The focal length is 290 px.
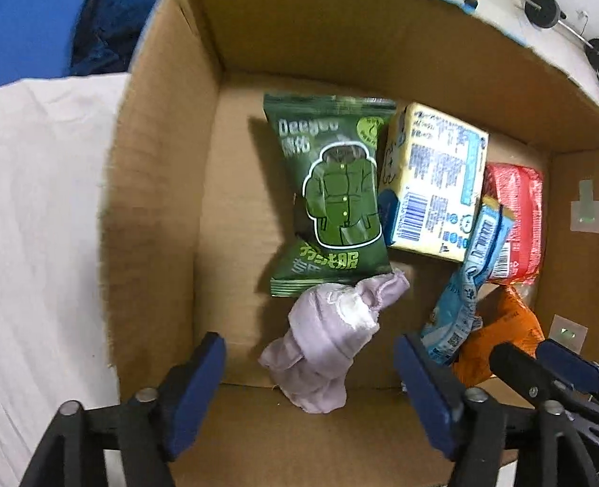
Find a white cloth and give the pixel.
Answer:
(18, 229)

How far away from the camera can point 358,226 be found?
6.22 inches

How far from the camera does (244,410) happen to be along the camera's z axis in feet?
0.583

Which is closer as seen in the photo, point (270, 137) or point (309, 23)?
point (309, 23)

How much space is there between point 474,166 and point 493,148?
0.079 m

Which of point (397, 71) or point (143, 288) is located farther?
point (397, 71)

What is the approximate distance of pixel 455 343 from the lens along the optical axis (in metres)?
0.180

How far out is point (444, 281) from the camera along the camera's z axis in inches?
8.37

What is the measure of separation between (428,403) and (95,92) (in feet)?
1.014

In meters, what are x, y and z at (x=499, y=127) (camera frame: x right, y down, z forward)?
(0.173, -0.105, 0.196)

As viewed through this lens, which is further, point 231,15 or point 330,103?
point 330,103

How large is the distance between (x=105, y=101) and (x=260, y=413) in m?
0.278

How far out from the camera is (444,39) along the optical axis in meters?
0.115

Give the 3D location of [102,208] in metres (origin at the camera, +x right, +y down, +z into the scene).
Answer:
(-0.072, -0.014, 0.088)

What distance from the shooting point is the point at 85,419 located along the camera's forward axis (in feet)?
0.204

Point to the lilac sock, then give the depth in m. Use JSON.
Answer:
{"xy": [329, 338], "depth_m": 0.143}

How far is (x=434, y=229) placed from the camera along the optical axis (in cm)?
16.5

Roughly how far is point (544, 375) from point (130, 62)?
2.418ft

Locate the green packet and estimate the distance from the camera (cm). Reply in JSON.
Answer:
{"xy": [330, 191], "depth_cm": 15.6}

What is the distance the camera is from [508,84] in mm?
134
